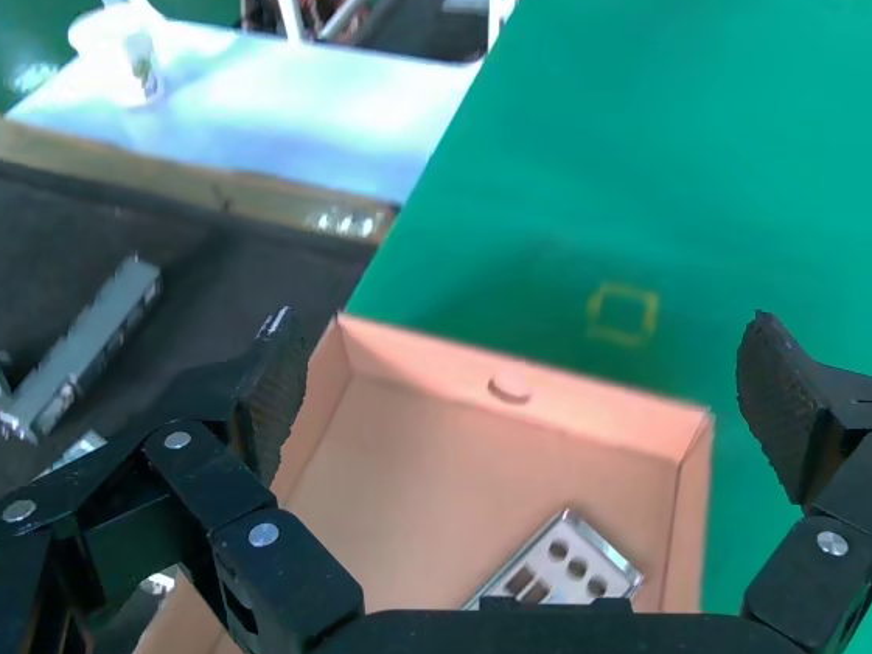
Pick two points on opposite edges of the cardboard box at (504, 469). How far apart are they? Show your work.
Physical size ~ 9.9 cm
Edges: (473, 594), (532, 364)
Size in pixels = sqrt((532 - 473)**2 + (594 - 364)**2) = 237 px
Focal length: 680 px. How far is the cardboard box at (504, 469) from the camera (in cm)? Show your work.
Distance from the camera = focal length * physical size / size in pixels = 680 * 9.9 / 237 = 28.4 cm
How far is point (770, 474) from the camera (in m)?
0.31
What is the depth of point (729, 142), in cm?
45.7
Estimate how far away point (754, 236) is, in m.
0.40
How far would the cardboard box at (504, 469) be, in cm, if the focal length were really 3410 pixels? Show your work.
Distance from the camera = focal length * physical size / size in pixels = 3410 * 9.9 / 237 = 142.4 cm
